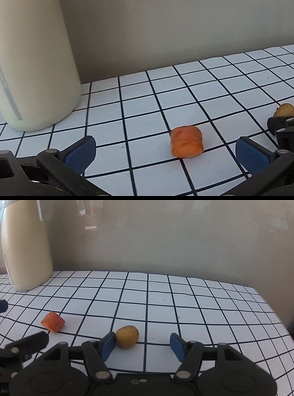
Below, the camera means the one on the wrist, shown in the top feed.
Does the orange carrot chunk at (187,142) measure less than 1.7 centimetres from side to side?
No

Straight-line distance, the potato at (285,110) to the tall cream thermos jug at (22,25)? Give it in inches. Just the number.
11.8

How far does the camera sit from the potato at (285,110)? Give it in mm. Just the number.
207

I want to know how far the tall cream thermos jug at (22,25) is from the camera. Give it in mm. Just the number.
191

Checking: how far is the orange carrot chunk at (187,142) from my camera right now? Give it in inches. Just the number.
7.2

